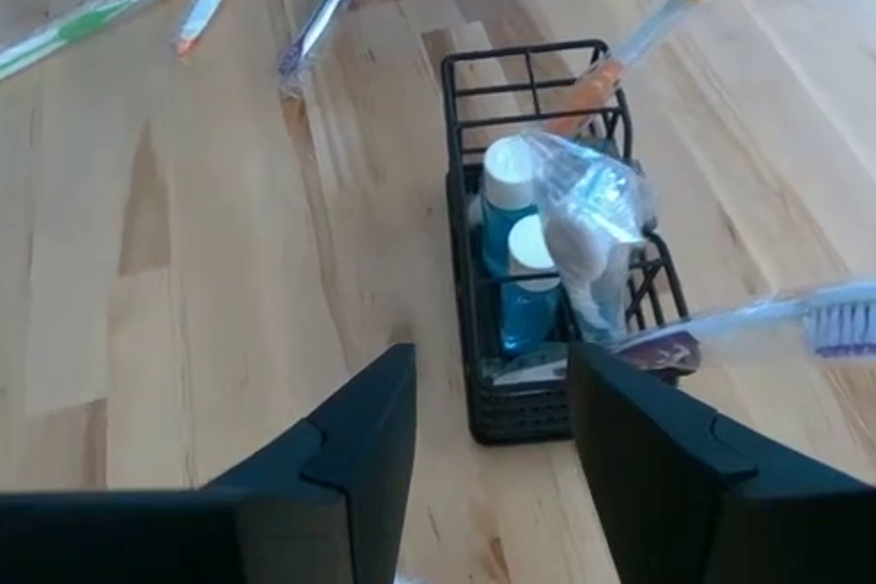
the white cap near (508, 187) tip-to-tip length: 2.8 centimetres
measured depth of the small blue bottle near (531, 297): 23.3 centimetres
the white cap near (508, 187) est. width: 1.8 centimetres
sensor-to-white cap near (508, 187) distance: 22.1 centimetres
